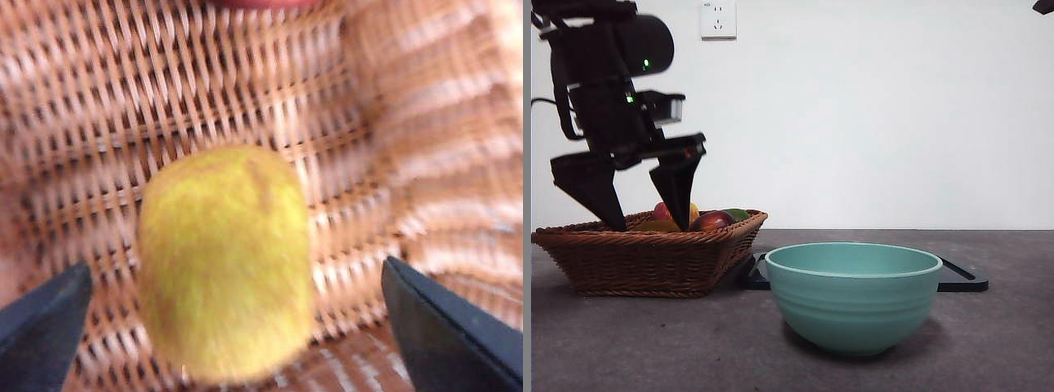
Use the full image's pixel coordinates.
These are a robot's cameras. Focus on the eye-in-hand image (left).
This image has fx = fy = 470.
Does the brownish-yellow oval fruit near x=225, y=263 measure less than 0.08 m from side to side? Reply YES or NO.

YES

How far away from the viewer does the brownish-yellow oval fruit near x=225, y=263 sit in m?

About 0.126 m

